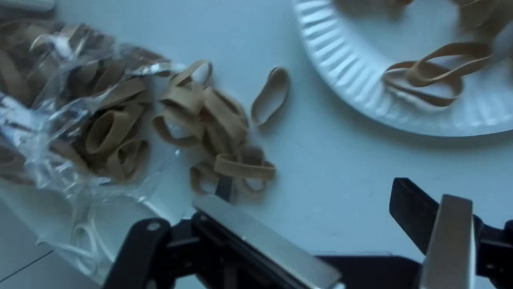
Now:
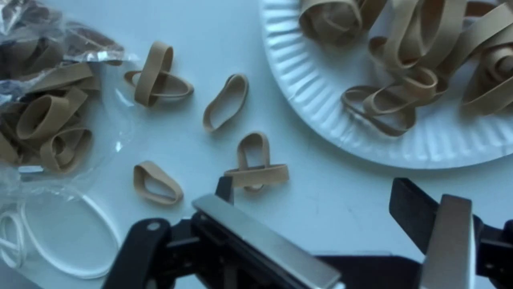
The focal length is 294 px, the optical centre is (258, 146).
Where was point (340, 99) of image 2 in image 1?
[381, 79]
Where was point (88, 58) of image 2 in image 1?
[144, 71]
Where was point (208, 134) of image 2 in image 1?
[256, 130]
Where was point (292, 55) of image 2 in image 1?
[330, 41]
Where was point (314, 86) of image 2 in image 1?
[354, 68]
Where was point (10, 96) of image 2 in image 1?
[86, 112]
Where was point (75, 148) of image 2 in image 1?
[135, 158]
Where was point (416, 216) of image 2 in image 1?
on the gripper
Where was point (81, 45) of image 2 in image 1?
[134, 62]
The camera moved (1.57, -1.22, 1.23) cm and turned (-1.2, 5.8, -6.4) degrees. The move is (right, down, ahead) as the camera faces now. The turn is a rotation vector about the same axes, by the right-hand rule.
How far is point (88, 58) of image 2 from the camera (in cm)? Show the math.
Match in image 1: (144, 71)
Lens distortion: small
With the camera's turn undone = (144, 71) rotated by (1.2, -5.8, 6.4) degrees = (118, 46)
Disparity in x = 118 − 88 = 30 px
Pixels from centre = 118 − 258 = -140 px
Depth = (focal length × move right − pixels from centre × move ahead) ÷ disparity = (294 × 1.57 − (-140) × 1.23) ÷ 30 = (461.58 − (-172.2)) ÷ 30 = 633.78 ÷ 30 = 21.1 cm
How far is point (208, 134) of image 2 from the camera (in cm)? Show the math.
Match in image 1: (256, 130)
Lens distortion: small
With the camera's turn undone = (256, 130) rotated by (1.2, -5.8, 6.4) degrees = (228, 122)
Disparity in x = 228 − 208 = 20 px
Pixels from centre = 228 − 258 = -30 px
Depth = (focal length × move right − pixels from centre × move ahead) ÷ disparity = (294 × 1.57 − (-30) × 1.23) ÷ 20 = (461.58 − (-36.9)) ÷ 20 = 498.48 ÷ 20 = 24.9 cm
